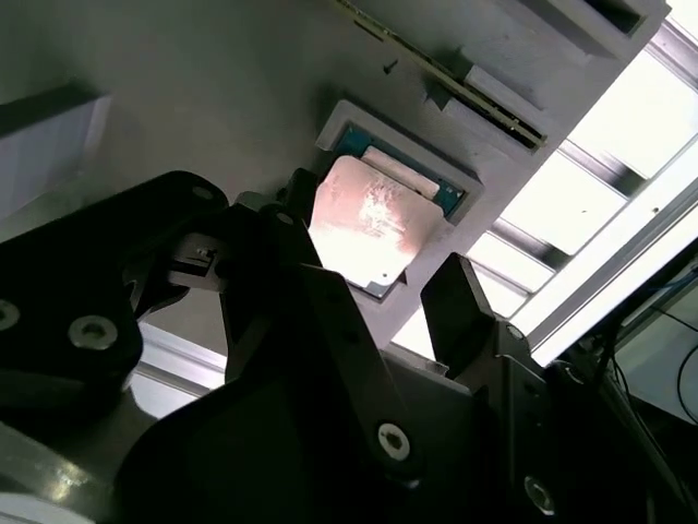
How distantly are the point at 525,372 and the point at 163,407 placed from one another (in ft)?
0.682

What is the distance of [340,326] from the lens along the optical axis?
3.28 inches

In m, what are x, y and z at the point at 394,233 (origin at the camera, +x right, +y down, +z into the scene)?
(0.016, -0.009, 0.153)

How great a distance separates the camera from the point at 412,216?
0.149m

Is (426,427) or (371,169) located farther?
(371,169)

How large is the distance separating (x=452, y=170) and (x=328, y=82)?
50mm

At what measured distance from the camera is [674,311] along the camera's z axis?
105.0 cm

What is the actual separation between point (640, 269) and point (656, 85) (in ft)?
0.252

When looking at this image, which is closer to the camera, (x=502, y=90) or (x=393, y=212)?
(x=502, y=90)

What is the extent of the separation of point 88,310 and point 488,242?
15.0cm

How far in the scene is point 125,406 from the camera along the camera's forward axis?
0.218ft

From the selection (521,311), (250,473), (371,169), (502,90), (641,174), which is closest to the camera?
(250,473)

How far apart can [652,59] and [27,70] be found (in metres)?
0.208

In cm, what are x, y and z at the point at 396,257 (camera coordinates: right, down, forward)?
(1.8, -0.1, 15.8)

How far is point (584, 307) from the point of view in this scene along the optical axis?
0.195 metres

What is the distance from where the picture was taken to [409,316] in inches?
7.61

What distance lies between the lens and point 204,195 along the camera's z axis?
0.108 m

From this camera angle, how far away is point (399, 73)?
139mm

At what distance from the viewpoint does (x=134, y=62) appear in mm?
140

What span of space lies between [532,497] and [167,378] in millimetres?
206

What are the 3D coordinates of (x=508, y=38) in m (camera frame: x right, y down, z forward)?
(0.050, -0.068, 0.133)

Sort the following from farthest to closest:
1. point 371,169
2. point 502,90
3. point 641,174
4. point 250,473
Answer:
point 641,174, point 371,169, point 502,90, point 250,473
